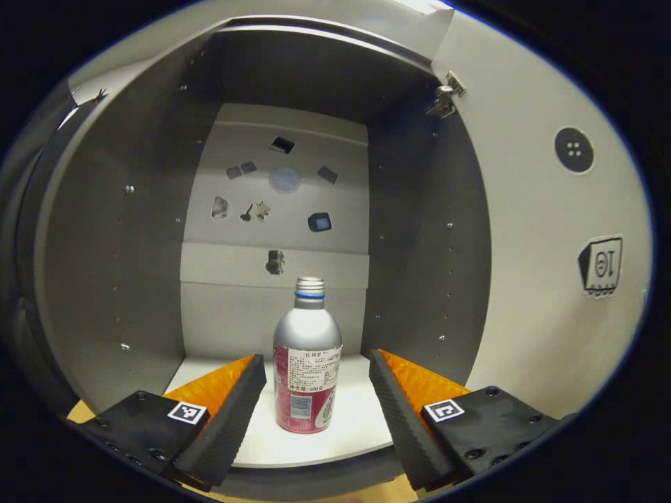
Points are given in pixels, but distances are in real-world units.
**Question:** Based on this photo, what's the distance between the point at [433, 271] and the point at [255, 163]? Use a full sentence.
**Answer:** The estimated distance from the point at [255, 163] to the point at [433, 271] is 366mm.

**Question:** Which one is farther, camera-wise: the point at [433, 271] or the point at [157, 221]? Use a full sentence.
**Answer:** Between the point at [433, 271] and the point at [157, 221], the object deeper in the scene is the point at [433, 271].

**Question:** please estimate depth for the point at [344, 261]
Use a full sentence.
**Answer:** The camera is separated from the point at [344, 261] by 404mm.

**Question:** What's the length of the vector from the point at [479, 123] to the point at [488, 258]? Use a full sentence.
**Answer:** The distance of the point at [479, 123] from the point at [488, 258] is about 206mm.

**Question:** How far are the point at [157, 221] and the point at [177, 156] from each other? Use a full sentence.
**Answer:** The segment joining the point at [157, 221] and the point at [177, 156] has a length of 112mm.

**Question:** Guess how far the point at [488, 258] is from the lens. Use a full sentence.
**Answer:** Looking through the camera, the point at [488, 258] is about 211mm away.

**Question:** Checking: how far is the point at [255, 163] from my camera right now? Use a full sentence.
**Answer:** Seen from the camera, the point at [255, 163] lies at a depth of 368mm.

